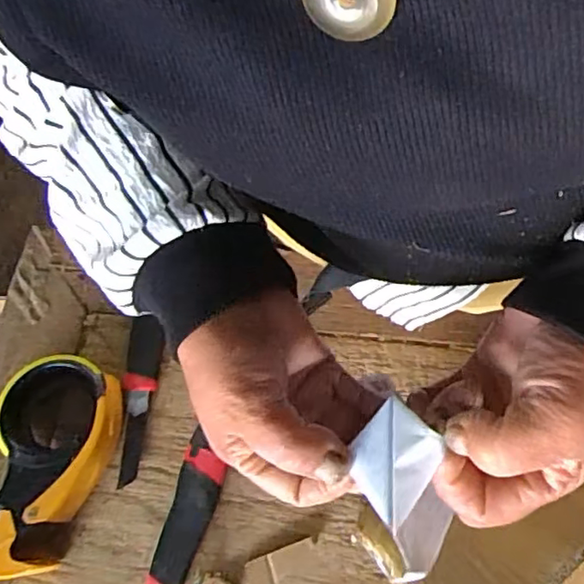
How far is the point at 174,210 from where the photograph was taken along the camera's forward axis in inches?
11.73

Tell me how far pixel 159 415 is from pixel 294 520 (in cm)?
15.6

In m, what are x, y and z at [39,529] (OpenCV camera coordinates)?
(-0.197, 0.185, 0.520)

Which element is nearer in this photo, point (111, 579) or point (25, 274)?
point (111, 579)

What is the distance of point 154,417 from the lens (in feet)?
1.904

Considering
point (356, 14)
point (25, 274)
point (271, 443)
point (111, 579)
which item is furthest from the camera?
point (25, 274)

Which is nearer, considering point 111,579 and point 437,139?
point 437,139

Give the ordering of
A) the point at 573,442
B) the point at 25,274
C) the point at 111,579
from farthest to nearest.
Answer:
the point at 25,274, the point at 111,579, the point at 573,442

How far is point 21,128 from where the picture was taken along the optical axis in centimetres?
32.8

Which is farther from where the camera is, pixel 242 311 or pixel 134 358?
pixel 134 358

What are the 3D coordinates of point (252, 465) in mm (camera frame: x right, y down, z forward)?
(-17, 81, 300)

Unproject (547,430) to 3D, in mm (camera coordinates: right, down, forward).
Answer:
(98, 52, 224)

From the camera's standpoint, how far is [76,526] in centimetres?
55.3

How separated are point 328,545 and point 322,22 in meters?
0.469

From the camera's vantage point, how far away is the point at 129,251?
301 millimetres

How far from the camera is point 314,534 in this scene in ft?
1.770

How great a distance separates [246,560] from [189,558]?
1.87 inches

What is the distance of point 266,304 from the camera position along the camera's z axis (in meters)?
0.311

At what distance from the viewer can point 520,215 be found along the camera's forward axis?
26.1 cm

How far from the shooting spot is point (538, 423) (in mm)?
226

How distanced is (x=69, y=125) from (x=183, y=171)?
0.202 ft

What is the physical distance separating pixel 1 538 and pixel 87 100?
0.354 m

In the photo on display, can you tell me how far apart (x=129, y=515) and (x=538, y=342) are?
425 millimetres
